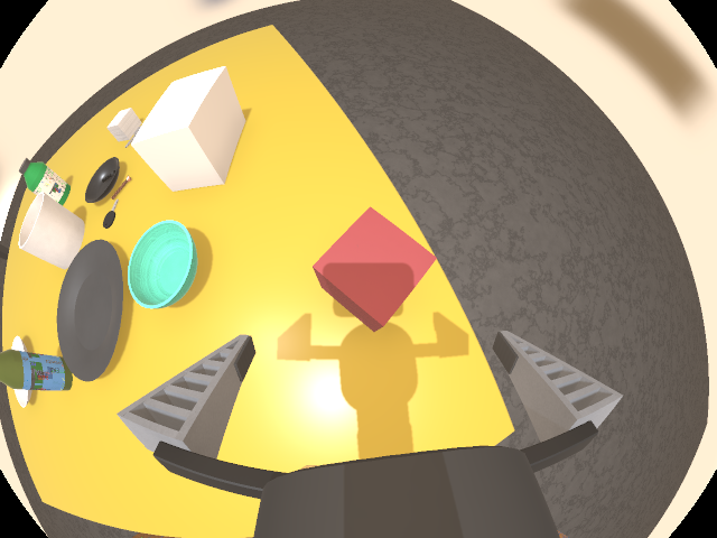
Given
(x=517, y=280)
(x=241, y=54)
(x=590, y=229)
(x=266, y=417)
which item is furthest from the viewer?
(x=590, y=229)

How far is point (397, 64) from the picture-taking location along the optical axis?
155.0 cm

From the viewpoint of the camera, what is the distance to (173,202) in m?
0.249

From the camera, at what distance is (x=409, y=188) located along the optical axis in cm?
115.7

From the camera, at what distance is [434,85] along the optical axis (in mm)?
1472

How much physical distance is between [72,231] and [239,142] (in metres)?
0.305

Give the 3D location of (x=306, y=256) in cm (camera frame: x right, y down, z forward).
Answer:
(-4.8, -1.2, 23.4)

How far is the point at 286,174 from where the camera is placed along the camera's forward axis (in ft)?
0.860

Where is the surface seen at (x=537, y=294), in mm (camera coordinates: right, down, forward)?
(865, 122, 1024)

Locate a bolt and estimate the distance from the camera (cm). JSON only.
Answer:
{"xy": [121, 187], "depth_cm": 25.1}

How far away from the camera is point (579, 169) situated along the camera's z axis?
1339mm

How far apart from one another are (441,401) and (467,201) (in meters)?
1.157

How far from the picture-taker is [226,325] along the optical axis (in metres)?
0.211

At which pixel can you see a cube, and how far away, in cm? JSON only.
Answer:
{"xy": [372, 268], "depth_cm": 16.9}

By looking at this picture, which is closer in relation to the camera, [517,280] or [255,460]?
[255,460]

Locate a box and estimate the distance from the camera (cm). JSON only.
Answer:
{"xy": [193, 131], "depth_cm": 17.6}

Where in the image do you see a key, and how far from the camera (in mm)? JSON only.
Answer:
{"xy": [110, 216], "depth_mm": 238}

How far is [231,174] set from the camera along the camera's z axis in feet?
0.857

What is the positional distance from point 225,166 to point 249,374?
22.8 centimetres

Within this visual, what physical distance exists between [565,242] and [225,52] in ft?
5.575

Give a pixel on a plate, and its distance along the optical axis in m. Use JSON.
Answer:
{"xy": [91, 309], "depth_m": 0.197}

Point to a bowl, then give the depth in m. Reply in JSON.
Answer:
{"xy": [163, 265], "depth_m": 0.221}

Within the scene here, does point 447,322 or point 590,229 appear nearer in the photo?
point 447,322
